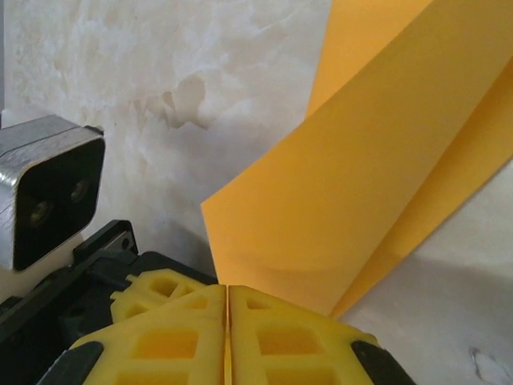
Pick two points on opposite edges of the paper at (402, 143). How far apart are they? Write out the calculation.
Real span ~ 5.4 cm
Opposite edges: (337, 73), (459, 203)
Span in the image = sqrt((459 - 337)**2 + (203 - 73)**2) = 178 px
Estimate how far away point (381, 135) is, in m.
0.106
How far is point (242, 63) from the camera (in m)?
0.159
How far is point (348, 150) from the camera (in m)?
0.115
